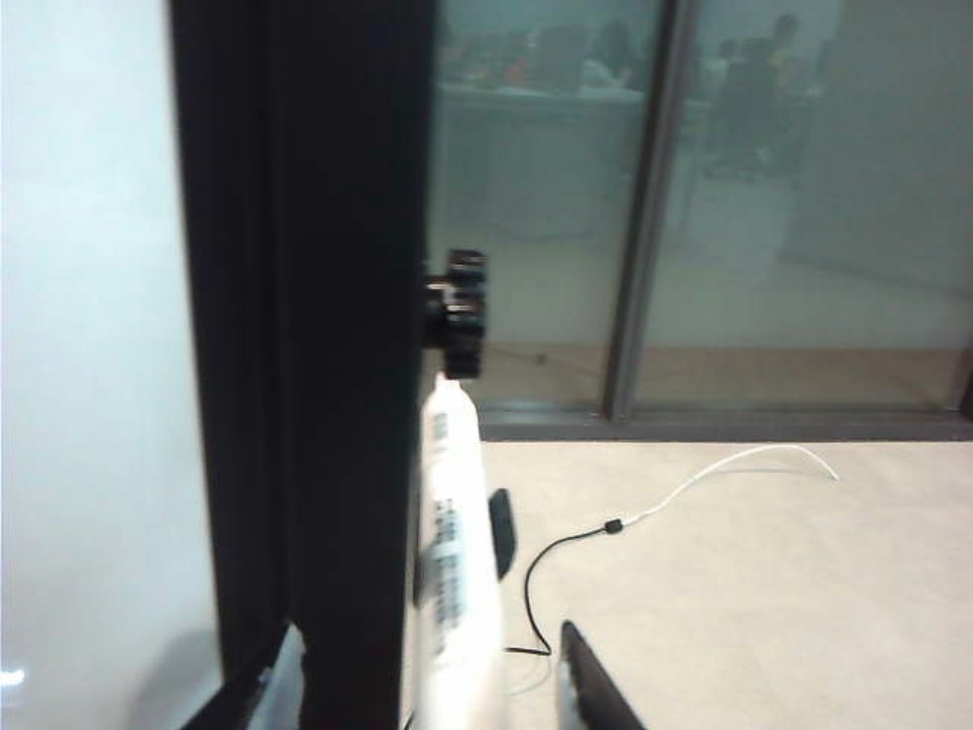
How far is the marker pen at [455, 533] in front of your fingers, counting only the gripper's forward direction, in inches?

1.3 inches

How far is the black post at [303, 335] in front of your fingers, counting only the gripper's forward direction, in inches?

1.1 inches

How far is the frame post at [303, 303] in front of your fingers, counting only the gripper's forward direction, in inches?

1.1 inches

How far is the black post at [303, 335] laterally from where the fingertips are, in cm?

2.0 centimetres to the left

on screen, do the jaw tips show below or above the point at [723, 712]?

above

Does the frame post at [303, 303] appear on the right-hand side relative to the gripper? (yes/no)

no

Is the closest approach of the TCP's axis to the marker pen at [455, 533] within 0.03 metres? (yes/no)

yes

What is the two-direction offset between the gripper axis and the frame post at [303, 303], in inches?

0.8 inches to the left / 1.4 inches up

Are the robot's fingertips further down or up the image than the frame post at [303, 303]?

down

